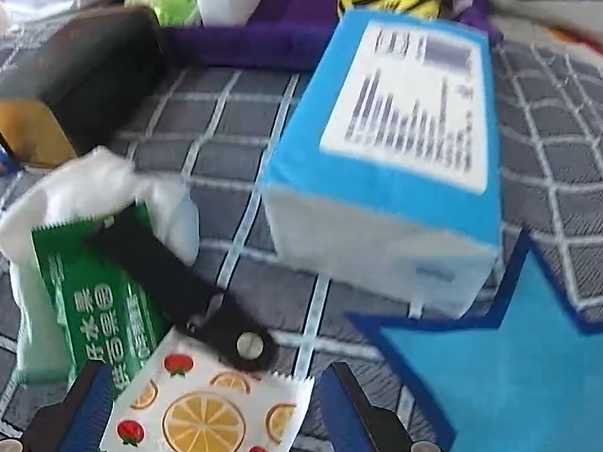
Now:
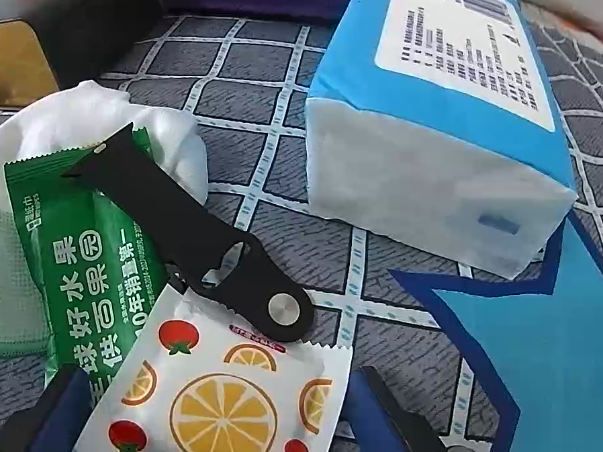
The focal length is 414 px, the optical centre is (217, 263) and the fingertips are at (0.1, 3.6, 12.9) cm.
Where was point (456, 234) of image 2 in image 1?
[403, 281]
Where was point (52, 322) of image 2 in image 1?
[75, 355]
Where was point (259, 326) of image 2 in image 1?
[232, 359]
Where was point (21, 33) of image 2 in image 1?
[39, 109]
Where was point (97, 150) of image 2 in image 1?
[106, 223]
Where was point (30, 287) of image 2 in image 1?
[57, 328]
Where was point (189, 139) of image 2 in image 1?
[181, 206]
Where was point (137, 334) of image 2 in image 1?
[142, 364]
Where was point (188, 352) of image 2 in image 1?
[183, 374]
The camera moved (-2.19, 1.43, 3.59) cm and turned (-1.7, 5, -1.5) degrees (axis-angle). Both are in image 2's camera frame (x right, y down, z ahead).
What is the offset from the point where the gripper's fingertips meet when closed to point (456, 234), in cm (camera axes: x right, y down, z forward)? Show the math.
Match in image 1: (403, 281)
Lens distortion: too large to triangulate
Depth by eye ≈ 12.4 cm
Right of the camera ≈ 8.2 cm
Down from the camera ≈ -1.0 cm
Offset = (right, down, depth) - fingertips = (8.2, -1.0, 12.4) - (0.1, 3.6, 12.9) = (8.1, -4.6, -0.5) cm
Would closing now pinch that exact spot? no
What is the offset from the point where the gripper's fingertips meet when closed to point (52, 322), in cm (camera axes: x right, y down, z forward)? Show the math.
Match in image 1: (75, 355)
Lens distortion: too large to triangulate
Depth by eye ≈ 12.1 cm
Right of the camera ≈ -5.1 cm
Down from the camera ≈ 1.8 cm
Offset = (right, down, depth) - fingertips = (-5.1, 1.8, 12.1) - (0.1, 3.6, 12.9) = (-5.2, -1.8, -0.8) cm
Would closing now pinch that exact spot? no
